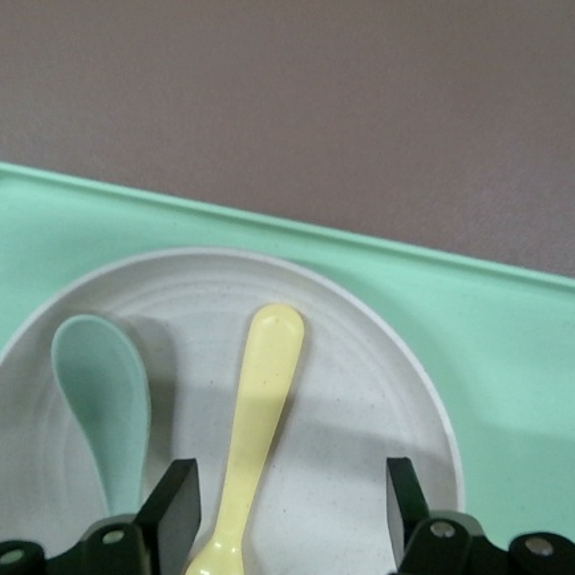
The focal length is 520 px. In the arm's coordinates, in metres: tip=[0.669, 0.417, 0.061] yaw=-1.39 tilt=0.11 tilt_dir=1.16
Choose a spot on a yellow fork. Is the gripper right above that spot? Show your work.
Yellow fork: at (260, 412)
Going straight down, the gripper lands at: (311, 428)
Offset right in the picture: about -0.020 m
Offset up in the picture: about 0.009 m
Picture right, in the arm's axes = (cos(yaw), sin(yaw)) = (cos(-1.39), sin(-1.39)) = (0.180, -0.984)
Picture up, in the arm's axes = (-sin(yaw), cos(yaw)) = (0.984, 0.180)
Move = offset right * picture right + offset up * picture up = -0.020 * (0.180, -0.984) + 0.009 * (0.984, 0.180) = (0.005, 0.021) m
Goal = tip + move = (0.669, 0.417) + (0.005, 0.021) = (0.674, 0.438) m
Distance to move = sqrt(0.005^2 + 0.021^2) = 0.022 m
Lined up (within 0.02 m)? 0.022 >= 0.02, so no
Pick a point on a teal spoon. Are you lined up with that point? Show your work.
Teal spoon: at (102, 387)
Going straight down, the gripper lands at: (311, 428)
Offset right in the picture: about -0.082 m
Offset up in the picture: about 0.022 m
Picture right, in the arm's axes = (cos(yaw), sin(yaw)) = (cos(-1.39), sin(-1.39)) = (0.180, -0.984)
Picture up, in the arm's axes = (-sin(yaw), cos(yaw)) = (0.984, 0.180)
Move = offset right * picture right + offset up * picture up = -0.082 * (0.180, -0.984) + 0.022 * (0.984, 0.180) = (0.007, 0.085) m
Goal = tip + move = (0.669, 0.417) + (0.007, 0.085) = (0.676, 0.502) m
Distance to move = sqrt(0.007^2 + 0.085^2) = 0.085 m
Lined up (within 0.02 m)? 0.085 >= 0.02, so no
